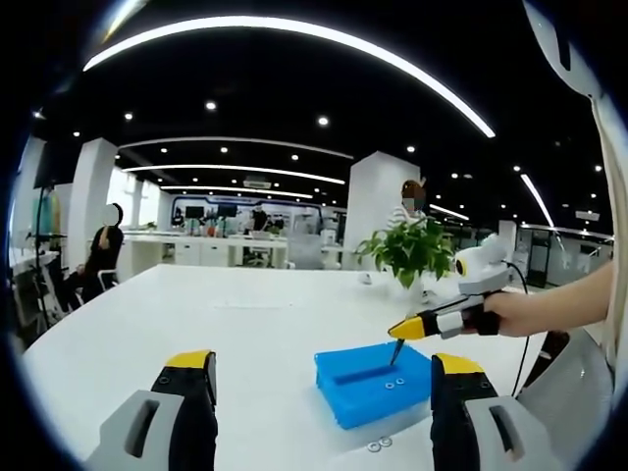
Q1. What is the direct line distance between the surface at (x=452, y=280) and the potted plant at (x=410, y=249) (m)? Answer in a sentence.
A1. The distance is about 0.92 m.

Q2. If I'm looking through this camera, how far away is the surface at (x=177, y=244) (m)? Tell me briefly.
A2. Depth: 2.16 m.

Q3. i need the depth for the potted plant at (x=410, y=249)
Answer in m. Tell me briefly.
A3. Roughly 0.67 m.

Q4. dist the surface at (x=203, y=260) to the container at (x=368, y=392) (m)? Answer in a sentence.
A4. It comes to 2.60 m.

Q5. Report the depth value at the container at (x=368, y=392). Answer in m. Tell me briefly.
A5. Approximately 0.26 m.

